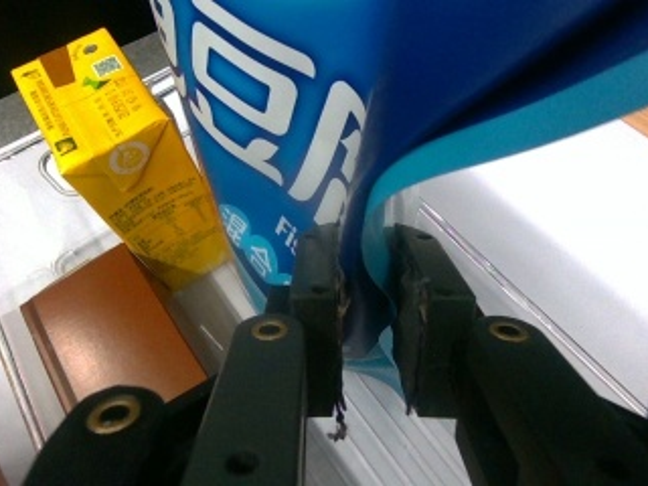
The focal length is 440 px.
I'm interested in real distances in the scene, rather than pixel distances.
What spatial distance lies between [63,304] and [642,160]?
325 millimetres

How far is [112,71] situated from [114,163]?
38 millimetres

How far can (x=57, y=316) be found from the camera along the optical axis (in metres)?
0.17

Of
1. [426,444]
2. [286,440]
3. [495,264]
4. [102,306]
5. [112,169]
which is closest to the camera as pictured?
[286,440]

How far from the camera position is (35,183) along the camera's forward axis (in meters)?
0.28

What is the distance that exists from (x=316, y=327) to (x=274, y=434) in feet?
0.09

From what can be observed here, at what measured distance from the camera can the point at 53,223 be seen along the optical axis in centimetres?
26.9

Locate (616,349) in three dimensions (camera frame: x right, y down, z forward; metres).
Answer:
(0.144, 0.052, 0.217)

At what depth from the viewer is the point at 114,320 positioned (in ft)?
0.56

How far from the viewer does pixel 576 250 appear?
9.63 inches

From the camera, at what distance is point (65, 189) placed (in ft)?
0.92

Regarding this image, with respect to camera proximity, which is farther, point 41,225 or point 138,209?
point 41,225

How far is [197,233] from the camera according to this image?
21.0 centimetres

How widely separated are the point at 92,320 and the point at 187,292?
7.1 cm

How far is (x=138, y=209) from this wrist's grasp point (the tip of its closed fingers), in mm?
106

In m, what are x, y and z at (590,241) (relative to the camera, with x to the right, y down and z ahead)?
(0.149, -0.001, 0.246)

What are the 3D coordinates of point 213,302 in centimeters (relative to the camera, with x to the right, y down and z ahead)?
(-6.0, 3.2, 23.8)

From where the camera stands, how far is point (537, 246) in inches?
9.71

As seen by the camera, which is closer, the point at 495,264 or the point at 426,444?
the point at 426,444

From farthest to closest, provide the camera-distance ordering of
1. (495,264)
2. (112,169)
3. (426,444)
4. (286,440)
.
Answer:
(495,264) > (426,444) > (112,169) > (286,440)

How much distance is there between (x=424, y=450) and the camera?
0.20m

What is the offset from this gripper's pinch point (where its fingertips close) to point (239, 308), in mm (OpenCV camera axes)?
(-53, 29, 123)

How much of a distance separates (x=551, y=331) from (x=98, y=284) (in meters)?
0.21

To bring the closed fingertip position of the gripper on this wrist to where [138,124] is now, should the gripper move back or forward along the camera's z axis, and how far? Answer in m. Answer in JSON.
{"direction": "forward", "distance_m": 0.038}

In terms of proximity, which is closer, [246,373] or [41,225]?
[246,373]

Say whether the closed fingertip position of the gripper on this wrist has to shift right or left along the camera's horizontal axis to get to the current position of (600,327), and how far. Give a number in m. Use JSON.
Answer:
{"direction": "right", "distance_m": 0.132}

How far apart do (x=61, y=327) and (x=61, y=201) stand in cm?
13.7
